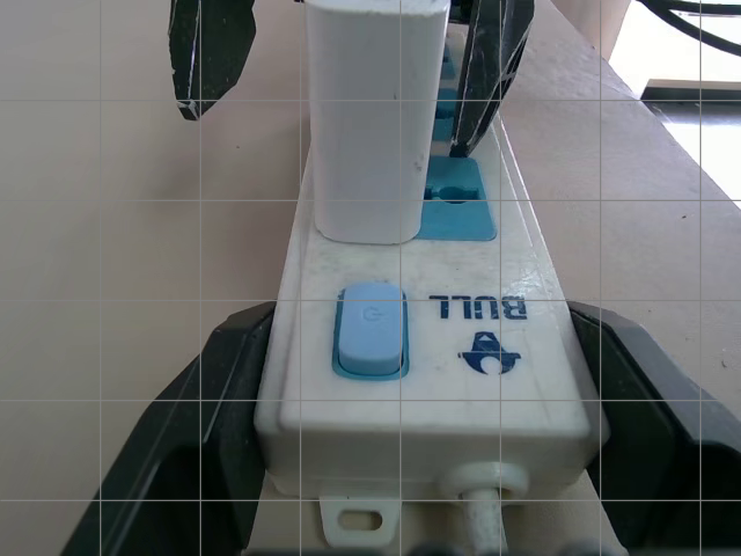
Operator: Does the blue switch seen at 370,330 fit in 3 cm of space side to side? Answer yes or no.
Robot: Yes.
